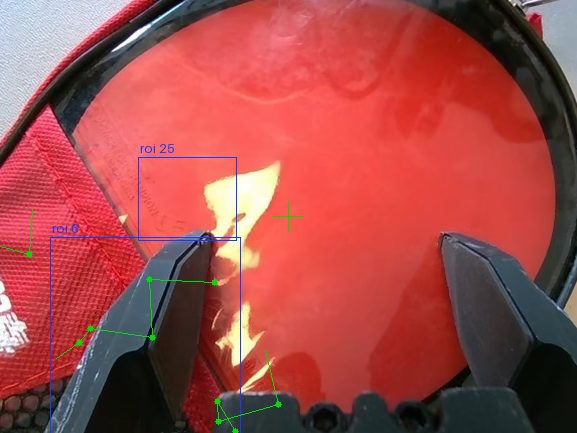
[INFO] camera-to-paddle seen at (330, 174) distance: 0.13 metres
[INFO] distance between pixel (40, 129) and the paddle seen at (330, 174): 0.10 metres
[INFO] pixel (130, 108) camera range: 0.14 metres
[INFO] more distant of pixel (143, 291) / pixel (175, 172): Pixel (175, 172)
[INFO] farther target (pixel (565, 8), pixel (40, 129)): Pixel (565, 8)
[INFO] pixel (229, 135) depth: 0.14 metres
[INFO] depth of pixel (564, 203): 0.13 metres
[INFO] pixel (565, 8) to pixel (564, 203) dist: 0.09 metres
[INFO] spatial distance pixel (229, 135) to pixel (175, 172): 0.02 metres
